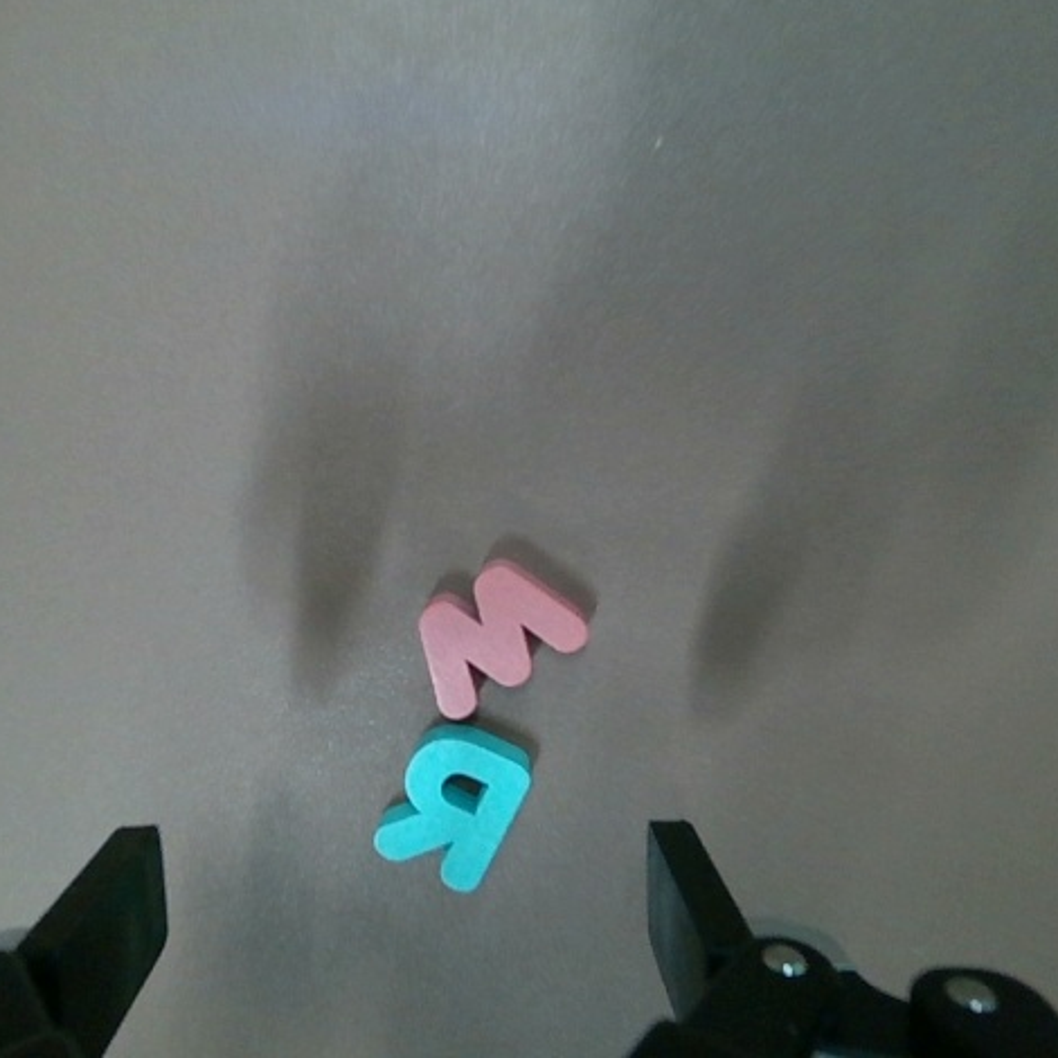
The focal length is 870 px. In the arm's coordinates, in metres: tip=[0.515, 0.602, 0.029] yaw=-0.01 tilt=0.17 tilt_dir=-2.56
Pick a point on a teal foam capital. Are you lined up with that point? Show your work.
Teal foam capital: pixel (458, 807)
Where the gripper would land: (428, 776)
Gap right in the image ≈ 0.007 m
Gap up in the image ≈ -0.007 m
Image right, in the arm's axes = (cos(yaw), sin(yaw)) = (cos(-0.01), sin(-0.01)) = (1.000, -0.010)
Image up, in the arm's axes = (-sin(yaw), cos(yaw)) = (0.010, 1.000)
Move = gap right × image right + gap up × image up = 0.007 × (1.000, -0.010) + (-0.007) × (0.010, 1.000) = (0.007, -0.007) m
Goal = tip + move = (0.515, 0.602) + (0.007, -0.007) = (0.522, 0.595) m
Distance to move = √(0.007² + (-0.007)²) = 0.010 m
Lined up (within 0.02 m)? 0.010 < 0.02, so yes
